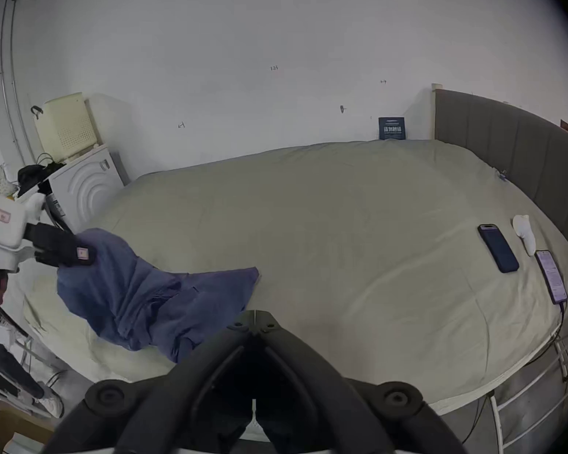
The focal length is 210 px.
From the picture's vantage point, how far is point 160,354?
0.27 m

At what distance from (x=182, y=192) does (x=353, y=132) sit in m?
0.99

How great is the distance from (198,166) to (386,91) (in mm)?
1203

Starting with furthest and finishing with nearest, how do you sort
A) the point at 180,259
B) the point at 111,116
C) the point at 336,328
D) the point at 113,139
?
the point at 113,139, the point at 111,116, the point at 180,259, the point at 336,328

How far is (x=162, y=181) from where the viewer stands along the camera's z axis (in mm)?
996

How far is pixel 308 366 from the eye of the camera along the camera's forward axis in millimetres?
62

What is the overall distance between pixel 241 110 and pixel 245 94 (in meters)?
0.10

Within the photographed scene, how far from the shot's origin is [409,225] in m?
0.45

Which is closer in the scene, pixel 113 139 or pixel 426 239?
pixel 426 239

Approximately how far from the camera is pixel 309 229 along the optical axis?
488 mm

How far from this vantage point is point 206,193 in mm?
751

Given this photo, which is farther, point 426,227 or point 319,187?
point 319,187

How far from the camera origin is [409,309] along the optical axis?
29.1 cm

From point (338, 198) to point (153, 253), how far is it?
54.1 cm

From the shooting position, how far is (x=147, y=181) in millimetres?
1055

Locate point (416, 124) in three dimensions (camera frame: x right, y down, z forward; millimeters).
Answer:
(842, -619, 1041)

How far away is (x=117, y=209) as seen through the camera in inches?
31.64

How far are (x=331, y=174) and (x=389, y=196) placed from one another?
0.24 meters

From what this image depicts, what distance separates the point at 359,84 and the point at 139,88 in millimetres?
1353

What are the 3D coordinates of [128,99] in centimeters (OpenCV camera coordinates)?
(-102.1, -87.2, 95.0)

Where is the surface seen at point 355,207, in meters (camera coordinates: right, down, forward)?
(0.189, -0.049, 0.533)

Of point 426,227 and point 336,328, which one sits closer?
point 336,328

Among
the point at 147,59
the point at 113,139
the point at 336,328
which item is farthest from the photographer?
the point at 113,139
